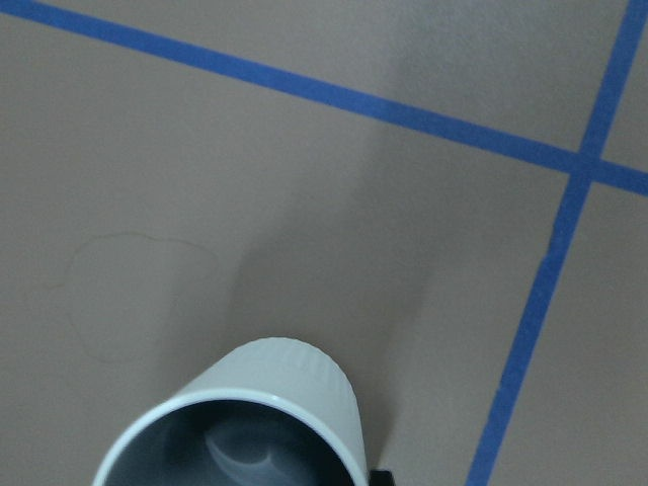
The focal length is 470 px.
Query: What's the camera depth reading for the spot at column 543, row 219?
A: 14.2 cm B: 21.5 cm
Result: B: 21.5 cm
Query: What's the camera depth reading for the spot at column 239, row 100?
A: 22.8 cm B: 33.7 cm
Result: A: 22.8 cm
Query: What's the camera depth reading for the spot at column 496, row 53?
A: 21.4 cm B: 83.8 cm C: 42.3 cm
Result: A: 21.4 cm
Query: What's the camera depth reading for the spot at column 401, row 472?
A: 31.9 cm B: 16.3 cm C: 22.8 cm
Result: C: 22.8 cm
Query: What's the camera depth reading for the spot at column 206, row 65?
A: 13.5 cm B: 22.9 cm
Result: B: 22.9 cm
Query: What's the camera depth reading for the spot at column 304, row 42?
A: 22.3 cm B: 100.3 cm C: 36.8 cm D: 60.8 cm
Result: A: 22.3 cm
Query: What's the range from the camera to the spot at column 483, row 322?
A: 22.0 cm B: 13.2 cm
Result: A: 22.0 cm
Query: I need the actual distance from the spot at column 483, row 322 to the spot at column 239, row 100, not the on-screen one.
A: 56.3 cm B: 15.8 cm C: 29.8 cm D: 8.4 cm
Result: B: 15.8 cm
